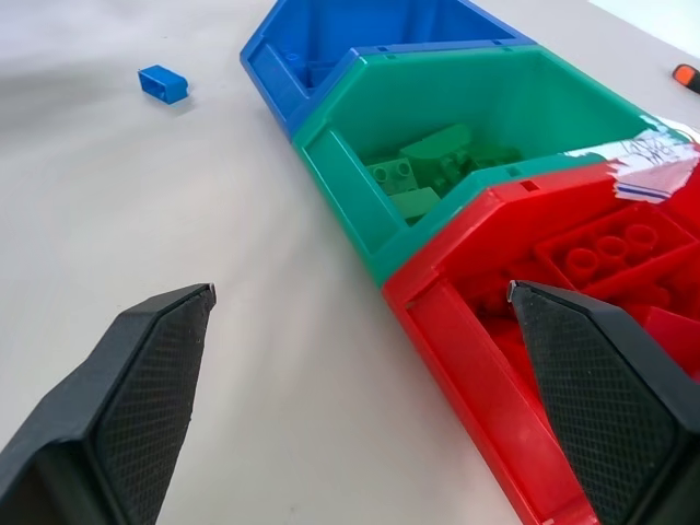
Q: Given 3 in, is the point at column 487, row 226 nearer the camera than that? True or false?
A: false
Q: What's the depth of the point at column 587, row 105 in this frame (inches)? Digits only.
A: 10.2
Q: From the camera's viewpoint, is the point at column 310, row 115 closer in than the point at column 641, row 202? True or false?
A: false
Q: Given the point at column 96, row 397 and the point at column 418, row 233, return the one farther from the camera.
A: point at column 418, row 233
Q: What distance separates the point at column 141, row 384 from the camera (inches)? Digits only.
A: 2.5
